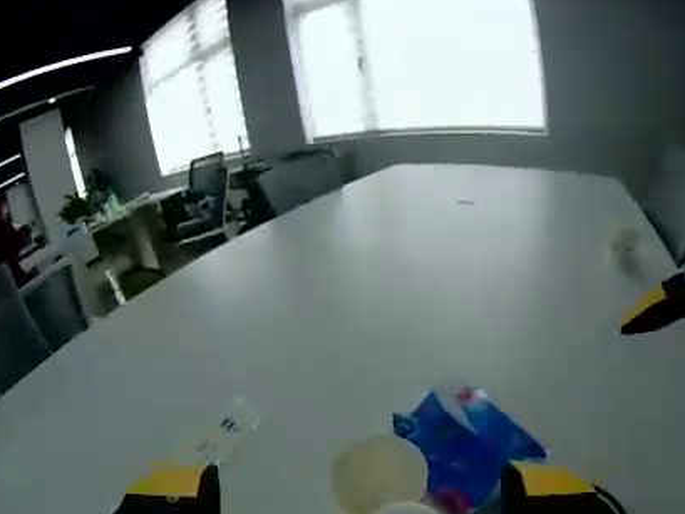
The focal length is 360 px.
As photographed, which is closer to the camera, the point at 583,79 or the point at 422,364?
the point at 422,364

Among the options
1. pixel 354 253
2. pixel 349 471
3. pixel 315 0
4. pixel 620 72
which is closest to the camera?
pixel 349 471

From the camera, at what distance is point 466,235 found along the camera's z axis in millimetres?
763

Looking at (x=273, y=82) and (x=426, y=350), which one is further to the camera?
(x=273, y=82)

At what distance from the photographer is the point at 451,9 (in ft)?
5.45

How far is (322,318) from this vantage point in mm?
560

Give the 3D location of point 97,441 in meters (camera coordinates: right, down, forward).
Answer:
(-0.369, 0.250, 0.377)

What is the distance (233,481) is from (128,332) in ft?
1.68

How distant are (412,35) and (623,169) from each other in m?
1.47

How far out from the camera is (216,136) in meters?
3.39

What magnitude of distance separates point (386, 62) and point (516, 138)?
977 millimetres

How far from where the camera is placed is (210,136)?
3.45 meters

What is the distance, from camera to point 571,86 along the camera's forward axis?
141.0 centimetres

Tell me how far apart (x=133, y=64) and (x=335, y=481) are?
5393 millimetres

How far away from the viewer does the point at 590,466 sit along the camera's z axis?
0.744 ft

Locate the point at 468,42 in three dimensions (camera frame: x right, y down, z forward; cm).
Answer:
(68.7, -128.0, 171.1)

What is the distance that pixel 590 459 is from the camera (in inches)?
9.18

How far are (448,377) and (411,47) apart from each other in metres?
2.16

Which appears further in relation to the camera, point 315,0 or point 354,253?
point 315,0

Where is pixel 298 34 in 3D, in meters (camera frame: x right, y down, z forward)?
(-0.372, -1.735, 2.357)

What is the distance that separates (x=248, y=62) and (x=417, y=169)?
210.8 cm

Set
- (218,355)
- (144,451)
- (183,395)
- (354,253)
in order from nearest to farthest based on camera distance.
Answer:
1. (144,451)
2. (183,395)
3. (218,355)
4. (354,253)

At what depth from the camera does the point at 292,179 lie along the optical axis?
4.757 ft
